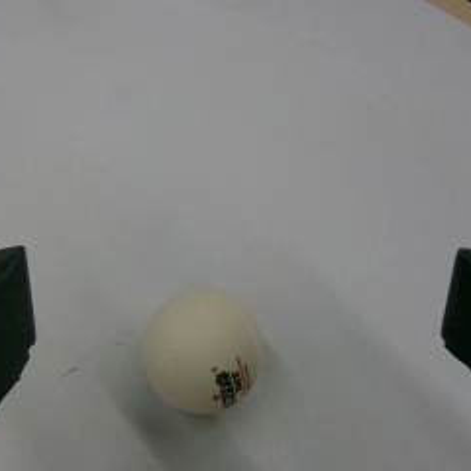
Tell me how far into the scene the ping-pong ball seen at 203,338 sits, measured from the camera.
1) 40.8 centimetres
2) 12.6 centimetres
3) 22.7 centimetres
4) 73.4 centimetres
2

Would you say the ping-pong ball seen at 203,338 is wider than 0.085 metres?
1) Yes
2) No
2

